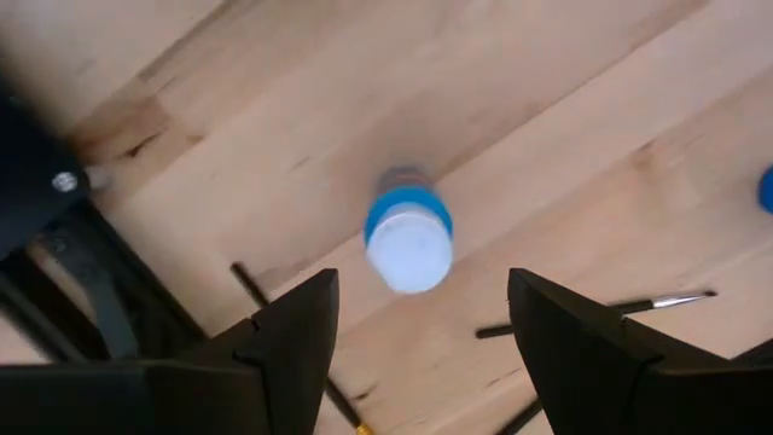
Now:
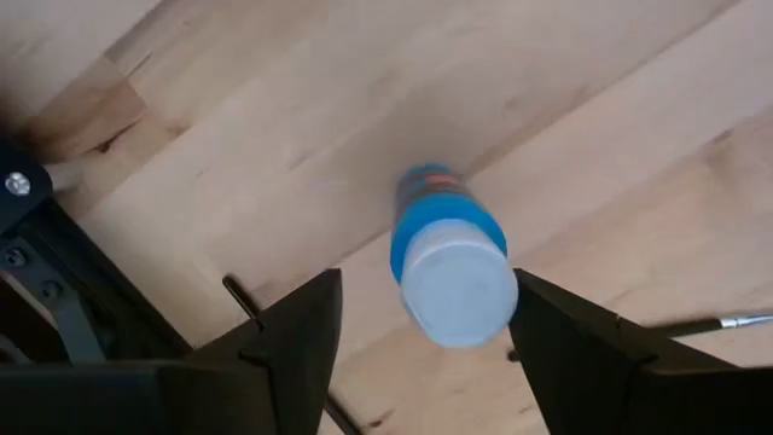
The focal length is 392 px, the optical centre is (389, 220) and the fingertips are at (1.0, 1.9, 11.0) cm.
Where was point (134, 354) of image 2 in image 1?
[156, 332]
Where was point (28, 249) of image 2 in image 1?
[68, 237]
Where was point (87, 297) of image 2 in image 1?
[116, 278]
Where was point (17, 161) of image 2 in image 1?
[66, 162]
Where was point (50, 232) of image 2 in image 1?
[84, 225]
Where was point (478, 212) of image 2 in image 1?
[436, 203]
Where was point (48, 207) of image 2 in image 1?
[83, 204]
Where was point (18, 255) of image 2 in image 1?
[60, 243]
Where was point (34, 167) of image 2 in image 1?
[77, 168]
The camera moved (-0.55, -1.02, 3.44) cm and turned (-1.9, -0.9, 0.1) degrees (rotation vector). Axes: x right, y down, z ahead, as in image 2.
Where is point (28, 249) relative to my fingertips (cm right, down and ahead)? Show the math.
In image 1: (68, 237)
Lens distortion: small
Corrected for the turn = (68, 237) rotated by (1.9, 0.9, -0.1) degrees = (78, 224)
Shift in x = 78 - 28 = 50 px
Pixels from centre = 78 - 389 = -311 px
Depth = (focal length * move right - pixels from centre * move ahead) / shift = (392 * (-0.55) - (-311) * 3.44) / 50 = (-215.6 - (-1069.84)) / 50 = 854.24 / 50 = 17.1 cm
Right of the camera: about -16.0 cm
Down from the camera: about 1.3 cm
From the fingertips = (right, down, depth) - fingertips = (-16.0, 1.3, 17.1) - (1.0, 1.9, 11.0) = (-17.0, -0.6, 6.1) cm
Between the fingers? no
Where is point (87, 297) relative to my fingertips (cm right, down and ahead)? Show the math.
In image 1: (116, 278)
Lens distortion: small
Corrected for the turn = (116, 278) rotated by (1.9, 0.9, -0.1) degrees = (126, 265)
Shift in x = 126 - 87 = 39 px
Pixels from centre = 126 - 389 = -263 px
Depth = (focal length * move right - pixels from centre * move ahead) / shift = (392 * (-0.55) - (-263) * 3.44) / 39 = (-215.6 - (-904.72)) / 39 = 689.12 / 39 = 17.7 cm
Right of the camera: about -13.8 cm
Down from the camera: about 3.5 cm
From the fingertips = (right, down, depth) - fingertips = (-13.8, 3.5, 17.7) - (1.0, 1.9, 11.0) = (-14.8, 1.6, 6.7) cm
Between the fingers? no
